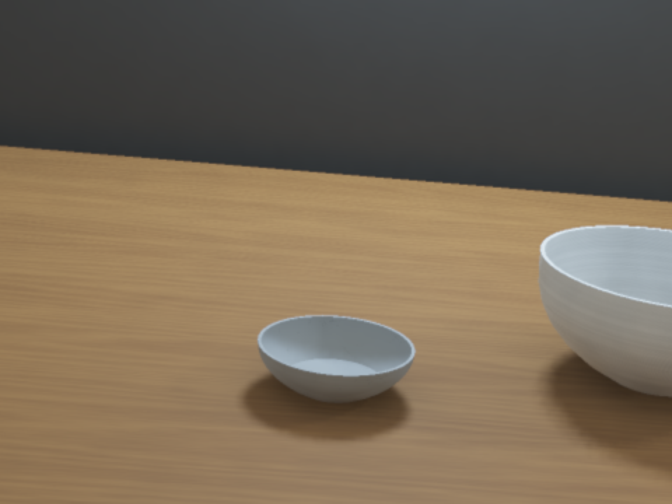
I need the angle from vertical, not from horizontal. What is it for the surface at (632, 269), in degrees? 18 deg
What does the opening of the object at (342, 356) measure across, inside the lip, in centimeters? 8.0 centimeters
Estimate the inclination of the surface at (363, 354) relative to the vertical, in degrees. 49 deg
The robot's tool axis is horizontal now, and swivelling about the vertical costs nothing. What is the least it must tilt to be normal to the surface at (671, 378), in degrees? 42 deg
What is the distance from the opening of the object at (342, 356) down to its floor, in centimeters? 2.0 centimeters
